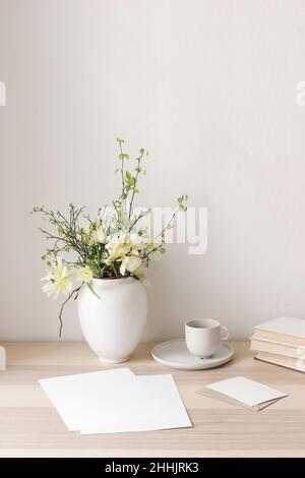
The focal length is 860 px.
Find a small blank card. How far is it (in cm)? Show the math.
Pixel: (243, 393)
Opposite edges: (199, 391), (286, 396)
Apparent size = √((286 - 199)² + (396 - 391)²) = 87 px
Physical size ≈ 16.4 cm
Depth = focal length · physical size / apparent size = 860 · 16.4 / 87 = 162.1 cm
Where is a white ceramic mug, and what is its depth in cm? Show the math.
Pixel: (204, 337)
Opposite edges: (185, 342), (227, 330)
Apparent size = √((227 - 185)² + (342 - 330)²) = 44 px
Physical size ≈ 9.0 cm
Depth = focal length · physical size / apparent size = 860 · 9.0 / 44 = 175.9 cm
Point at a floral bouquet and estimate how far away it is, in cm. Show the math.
Pixel: (102, 240)
Opposite edges: (45, 291), (185, 195)
Apparent size = √((185 - 45)² + (291 - 195)²) = 170 px
Physical size ≈ 35.7 cm
Depth = focal length · physical size / apparent size = 860 · 35.7 / 170 = 180.6 cm
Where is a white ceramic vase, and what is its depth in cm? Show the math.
Pixel: (113, 317)
Opposite edges: (110, 362), (115, 279)
Apparent size = √((115 - 110)² + (362 - 279)²) = 83 px
Physical size ≈ 17.3 cm
Depth = focal length · physical size / apparent size = 860 · 17.3 / 83 = 179.3 cm
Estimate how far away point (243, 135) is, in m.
1.903
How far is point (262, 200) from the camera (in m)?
1.920
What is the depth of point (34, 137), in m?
1.905
